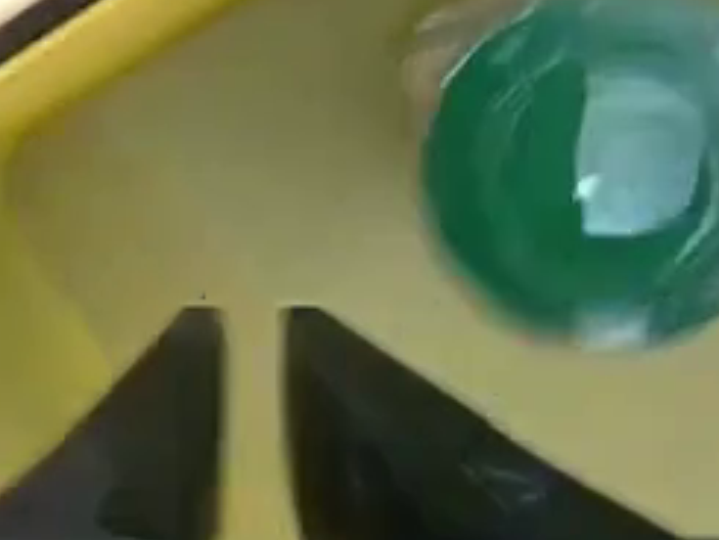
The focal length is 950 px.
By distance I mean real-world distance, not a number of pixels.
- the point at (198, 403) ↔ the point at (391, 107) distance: 15 cm
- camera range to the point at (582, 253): 11 cm
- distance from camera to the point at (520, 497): 7 cm
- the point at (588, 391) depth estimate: 23 cm
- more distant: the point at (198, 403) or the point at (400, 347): the point at (400, 347)
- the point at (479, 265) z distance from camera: 12 cm
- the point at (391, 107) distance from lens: 22 cm
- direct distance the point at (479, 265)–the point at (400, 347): 11 cm
